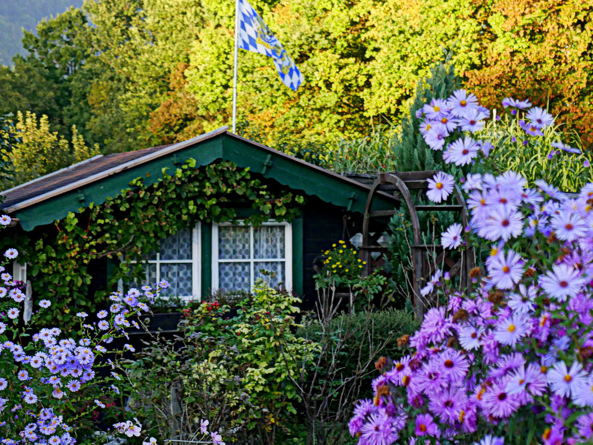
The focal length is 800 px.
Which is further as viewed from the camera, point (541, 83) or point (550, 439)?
point (541, 83)

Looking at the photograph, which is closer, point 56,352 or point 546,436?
point 546,436

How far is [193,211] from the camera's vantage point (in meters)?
8.80

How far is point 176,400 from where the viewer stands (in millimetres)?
6766

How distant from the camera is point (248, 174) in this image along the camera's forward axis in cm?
915

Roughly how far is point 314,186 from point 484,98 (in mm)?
11811

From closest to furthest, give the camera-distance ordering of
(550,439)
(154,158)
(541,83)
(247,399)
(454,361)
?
(550,439) → (454,361) → (247,399) → (154,158) → (541,83)

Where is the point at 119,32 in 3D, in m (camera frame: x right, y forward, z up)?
(-8.29, 38.14, 8.90)

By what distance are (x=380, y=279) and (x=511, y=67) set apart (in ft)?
39.0

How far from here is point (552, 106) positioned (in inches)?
790

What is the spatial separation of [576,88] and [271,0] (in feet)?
38.0

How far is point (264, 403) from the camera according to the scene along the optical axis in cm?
647

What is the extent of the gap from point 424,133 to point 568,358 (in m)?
1.15

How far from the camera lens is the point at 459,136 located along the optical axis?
2.99 metres

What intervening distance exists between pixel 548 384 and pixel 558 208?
59cm

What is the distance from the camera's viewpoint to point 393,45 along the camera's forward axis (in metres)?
21.2

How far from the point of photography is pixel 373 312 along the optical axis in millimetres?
8103

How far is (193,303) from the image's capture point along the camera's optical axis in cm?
838

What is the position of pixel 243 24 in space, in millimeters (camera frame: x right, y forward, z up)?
(-850, 13096, 3220)

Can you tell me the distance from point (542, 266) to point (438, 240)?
302 inches

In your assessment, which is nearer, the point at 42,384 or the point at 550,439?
the point at 550,439

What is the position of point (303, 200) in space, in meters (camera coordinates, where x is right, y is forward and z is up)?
(0.09, 9.40, 0.26)

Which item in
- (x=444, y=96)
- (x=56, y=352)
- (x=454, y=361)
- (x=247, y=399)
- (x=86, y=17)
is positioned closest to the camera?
(x=454, y=361)
